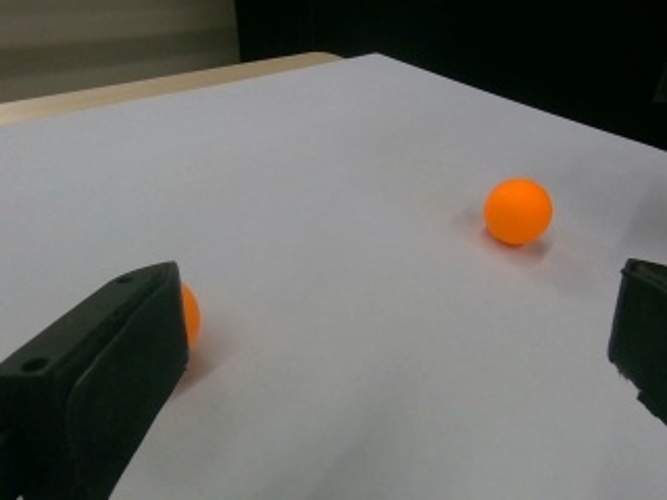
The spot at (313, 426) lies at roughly 17.5 cm from the camera.
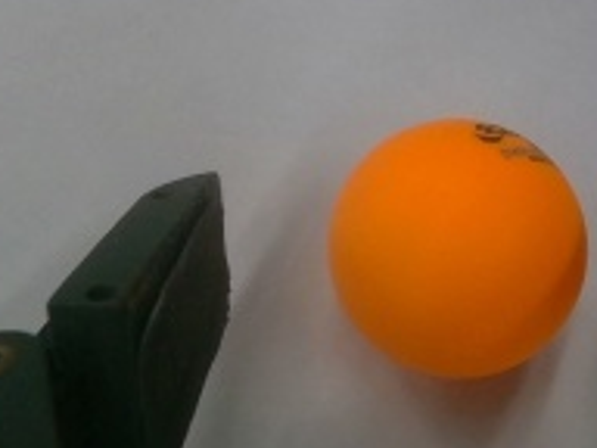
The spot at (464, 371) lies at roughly 10.1 cm from the camera.
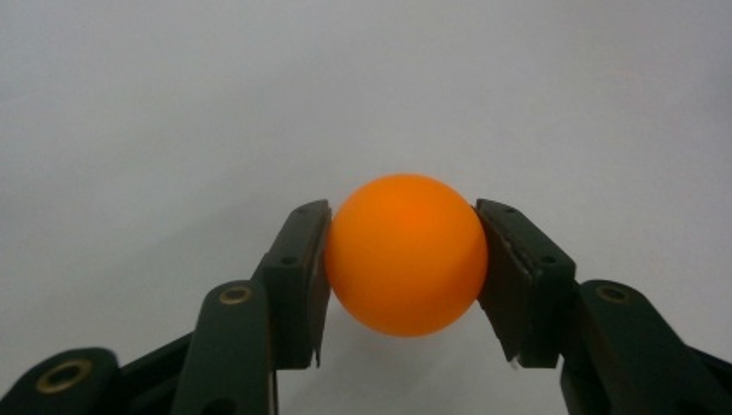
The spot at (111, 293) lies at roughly 13.7 cm from the camera.
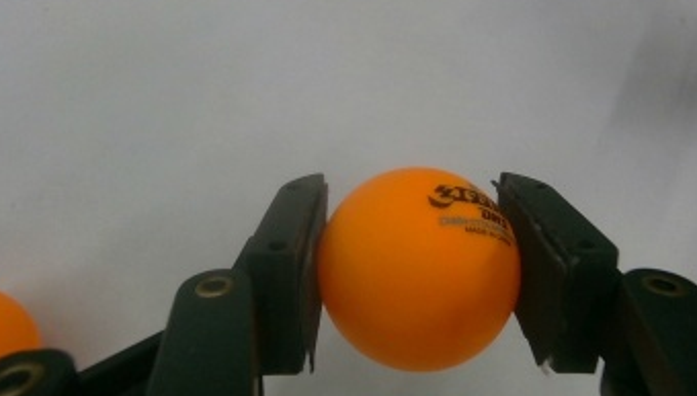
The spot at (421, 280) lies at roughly 6.8 cm from the camera.
